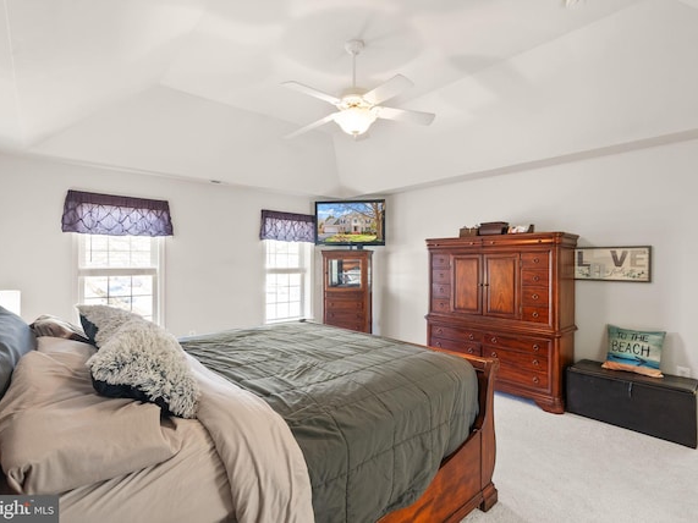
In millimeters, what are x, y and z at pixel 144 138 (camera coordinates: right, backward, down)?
(-1976, -3642, -1194)

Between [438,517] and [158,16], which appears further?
[158,16]

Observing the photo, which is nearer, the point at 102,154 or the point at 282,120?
the point at 102,154

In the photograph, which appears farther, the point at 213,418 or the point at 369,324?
the point at 369,324

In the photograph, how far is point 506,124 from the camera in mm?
3436

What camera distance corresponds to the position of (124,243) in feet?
13.7

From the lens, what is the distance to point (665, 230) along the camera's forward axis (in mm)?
3028

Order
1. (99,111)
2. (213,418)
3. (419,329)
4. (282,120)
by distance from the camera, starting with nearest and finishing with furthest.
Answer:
(213,418), (99,111), (282,120), (419,329)

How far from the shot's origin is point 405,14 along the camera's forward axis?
7.83 ft

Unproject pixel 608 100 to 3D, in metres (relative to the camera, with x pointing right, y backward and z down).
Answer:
(2.09, -2.83, -1.29)

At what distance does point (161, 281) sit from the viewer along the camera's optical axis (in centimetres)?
426

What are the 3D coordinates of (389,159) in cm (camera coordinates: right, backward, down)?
(52, -460, -129)

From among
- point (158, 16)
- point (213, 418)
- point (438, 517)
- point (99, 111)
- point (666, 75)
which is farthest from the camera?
point (99, 111)

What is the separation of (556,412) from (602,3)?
315 centimetres

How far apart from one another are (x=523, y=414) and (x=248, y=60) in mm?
3840

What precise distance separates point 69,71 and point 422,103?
276 cm

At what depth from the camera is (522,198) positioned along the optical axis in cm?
397

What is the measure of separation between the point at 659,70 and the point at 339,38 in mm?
2317

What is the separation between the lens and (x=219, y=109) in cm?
376

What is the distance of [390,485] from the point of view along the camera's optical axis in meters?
1.43

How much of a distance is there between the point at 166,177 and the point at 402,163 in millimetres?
2767

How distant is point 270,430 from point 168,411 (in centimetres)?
32

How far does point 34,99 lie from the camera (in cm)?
239
